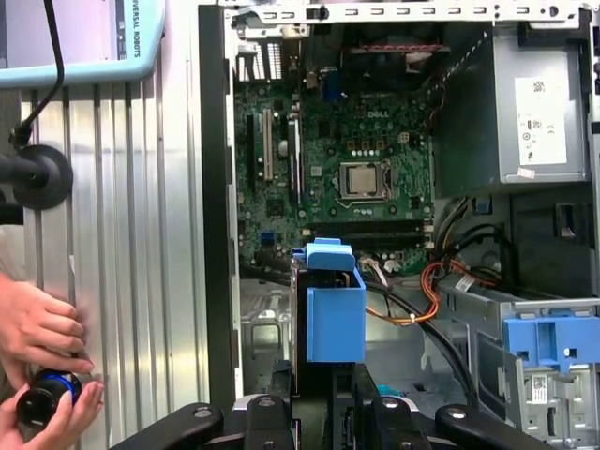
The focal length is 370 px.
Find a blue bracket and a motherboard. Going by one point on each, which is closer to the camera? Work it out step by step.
Blue bracket: pixel (557, 342), depth ≈ 30.9 cm
Motherboard: pixel (338, 168), depth ≈ 45.9 cm
Compare the depths: 30.9 < 45.9
Answer: blue bracket
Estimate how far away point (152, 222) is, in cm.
47.2
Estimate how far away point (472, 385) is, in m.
0.344
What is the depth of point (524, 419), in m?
0.293
